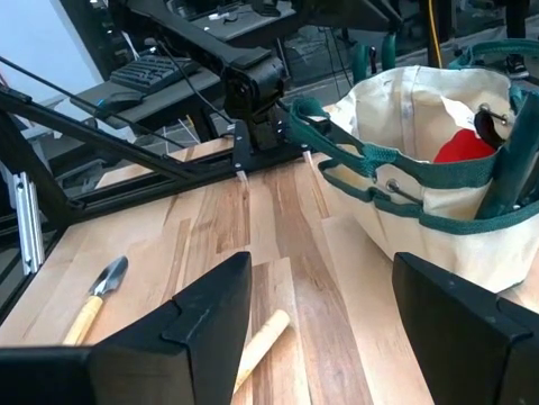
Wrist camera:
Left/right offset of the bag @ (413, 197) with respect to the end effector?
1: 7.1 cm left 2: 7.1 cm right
2
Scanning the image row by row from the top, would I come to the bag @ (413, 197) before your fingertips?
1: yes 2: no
1
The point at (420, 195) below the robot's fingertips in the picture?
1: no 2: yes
1
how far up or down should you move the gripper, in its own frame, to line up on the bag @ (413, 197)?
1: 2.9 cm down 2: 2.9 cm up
1
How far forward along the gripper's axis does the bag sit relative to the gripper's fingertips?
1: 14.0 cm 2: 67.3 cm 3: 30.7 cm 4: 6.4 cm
1
